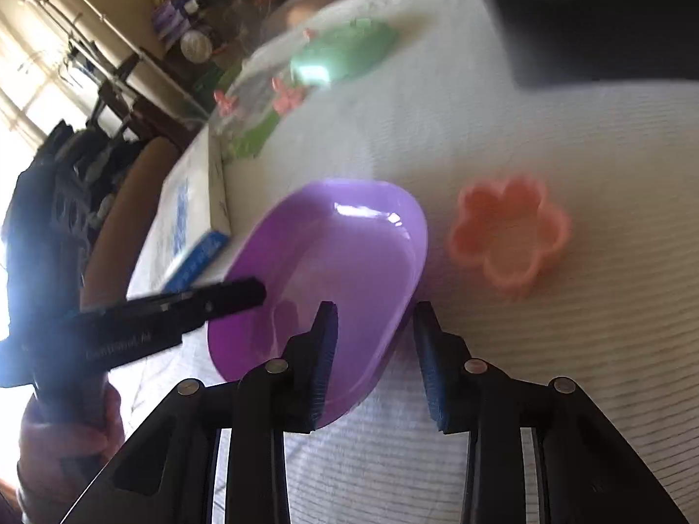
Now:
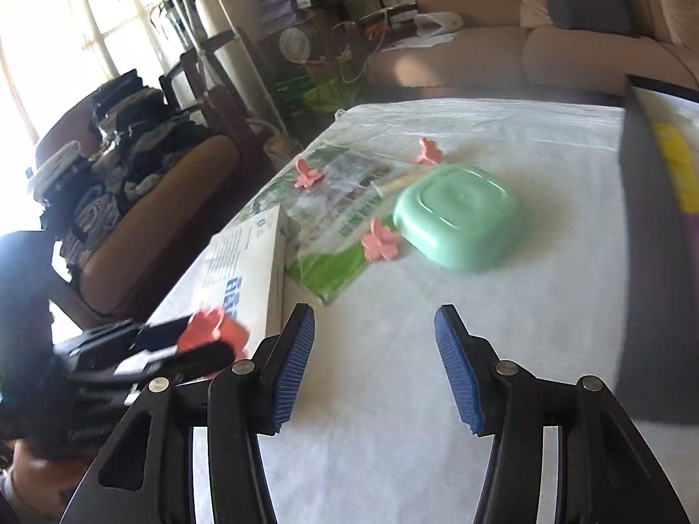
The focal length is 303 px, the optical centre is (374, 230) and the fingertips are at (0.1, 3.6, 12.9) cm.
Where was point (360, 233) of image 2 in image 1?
[272, 103]
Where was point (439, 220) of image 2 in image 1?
[321, 50]
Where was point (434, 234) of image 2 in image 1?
[322, 63]
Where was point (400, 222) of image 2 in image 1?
[297, 76]
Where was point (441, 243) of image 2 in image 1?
[328, 65]
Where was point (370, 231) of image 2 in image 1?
[279, 96]
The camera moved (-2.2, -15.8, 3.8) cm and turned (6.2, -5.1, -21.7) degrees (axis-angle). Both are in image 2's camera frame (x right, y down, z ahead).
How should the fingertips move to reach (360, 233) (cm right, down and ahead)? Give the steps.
Match in image 1: (272, 103)
Lens distortion: too large to triangulate
Depth ≈ 33.8 cm
Right of the camera = (x - centre x) * depth / focal length = (360 - 374) * 33.8 / 303 = -1.6 cm
Down from the camera = (y - centre y) * depth / focal length = (233 - 230) * 33.8 / 303 = 0.3 cm
Offset = (right, down, depth) - fingertips = (-1.6, 0.3, 33.8) - (0.1, 3.6, 12.9) = (-1.7, -3.3, 20.9) cm
Between the fingers? no
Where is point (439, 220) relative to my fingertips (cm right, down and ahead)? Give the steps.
Match in image 1: (321, 50)
Lens distortion: too large to triangulate
Depth ≈ 27.3 cm
Right of the camera = (x - centre x) * depth / focal length = (439 - 374) * 27.3 / 303 = 5.9 cm
Down from the camera = (y - centre y) * depth / focal length = (220 - 230) * 27.3 / 303 = -0.9 cm
Offset = (right, down, depth) - fingertips = (5.9, -0.9, 27.3) - (0.1, 3.6, 12.9) = (5.8, -4.5, 14.4) cm
Between the fingers? no
